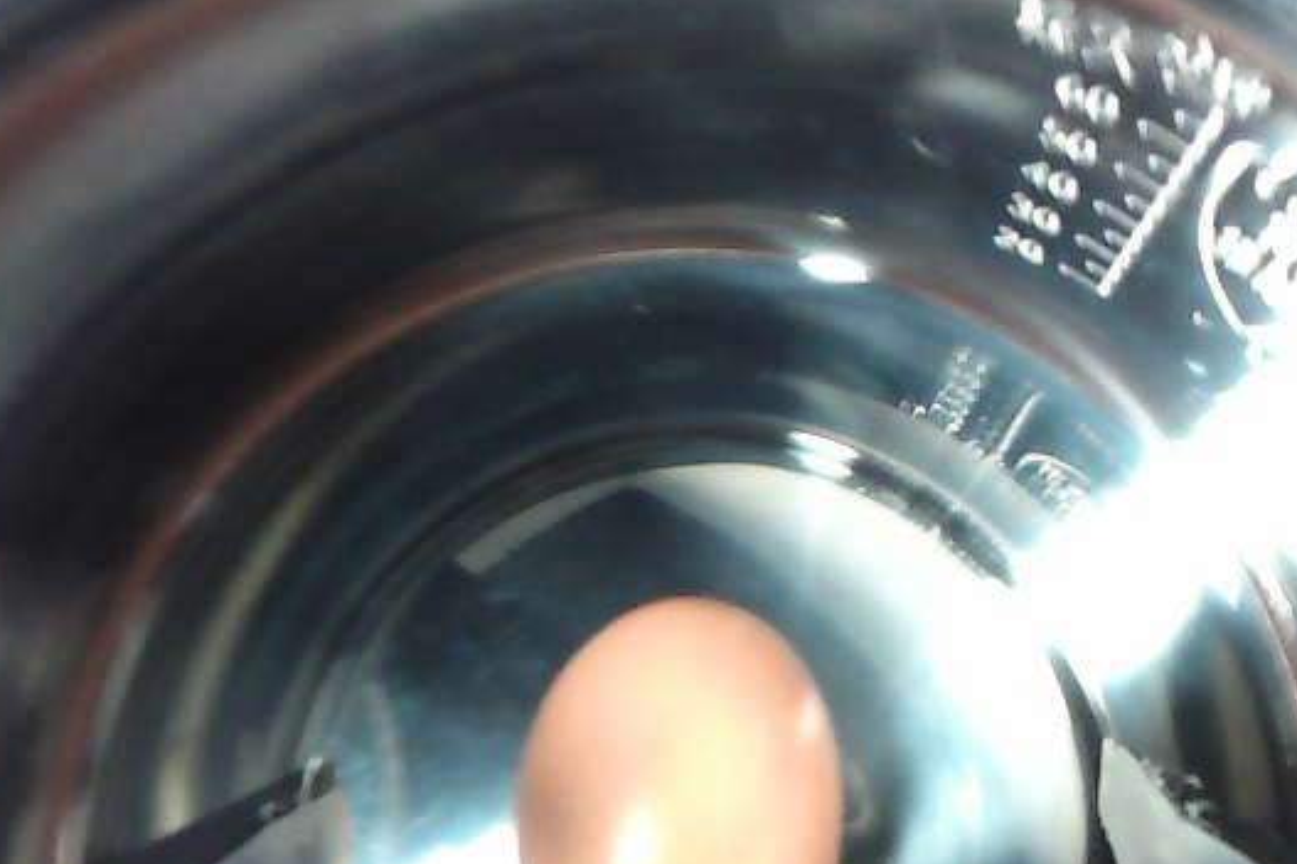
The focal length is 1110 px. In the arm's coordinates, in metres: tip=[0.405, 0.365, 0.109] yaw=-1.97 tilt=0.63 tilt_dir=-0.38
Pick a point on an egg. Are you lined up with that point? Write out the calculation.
Egg: at (673, 830)
Where the gripper would land if lowered vertically: (734, 792)
Offset right in the image ≈ -0.007 m
Offset up in the image ≈ -0.005 m
Image right, in the arm's axes = (cos(yaw), sin(yaw)) = (cos(-1.97), sin(-1.97)) = (-0.389, -0.921)
Image up, in the arm's axes = (-sin(yaw), cos(yaw)) = (0.921, -0.389)
Move = offset right × image right + offset up × image up = -0.007 × (-0.389, -0.921) + (-0.005) × (0.921, -0.389) = (-0.002, 0.008) m
New position = tip + move = (0.405, 0.365) + (-0.002, 0.008) = (0.403, 0.373) m
Length of the move = √((-0.002)² + 0.008²) = 0.008 m
Lined up (within 0.02 m)? 0.008 < 0.02, so yes
